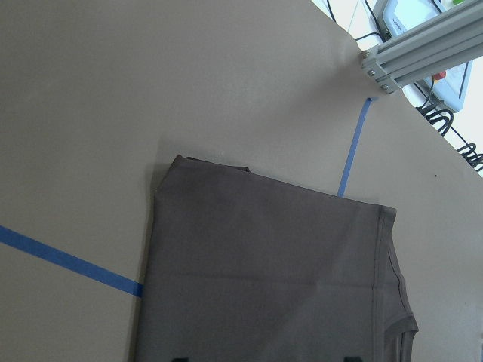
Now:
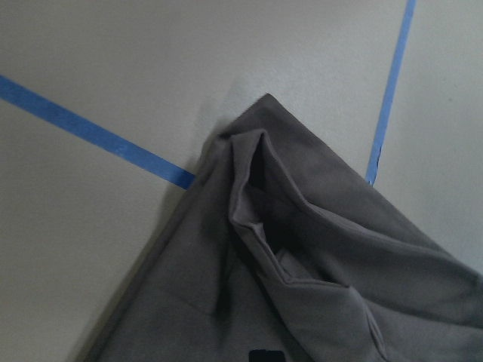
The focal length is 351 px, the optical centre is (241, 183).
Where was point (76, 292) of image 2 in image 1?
out of view
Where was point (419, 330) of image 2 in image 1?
out of view
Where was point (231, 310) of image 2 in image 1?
out of view
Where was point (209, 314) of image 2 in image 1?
out of view
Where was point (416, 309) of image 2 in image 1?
out of view
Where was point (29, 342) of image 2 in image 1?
out of view
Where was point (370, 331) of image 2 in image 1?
out of view
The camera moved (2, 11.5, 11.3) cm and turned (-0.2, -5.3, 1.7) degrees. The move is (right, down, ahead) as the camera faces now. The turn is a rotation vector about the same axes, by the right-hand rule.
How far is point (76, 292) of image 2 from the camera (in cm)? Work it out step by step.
In image 1: out of view, so can't triangulate
Depth by eye ≈ 16.6 cm
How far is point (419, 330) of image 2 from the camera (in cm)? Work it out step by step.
In image 1: out of view, so can't triangulate
Depth by eye ≈ 25.7 cm
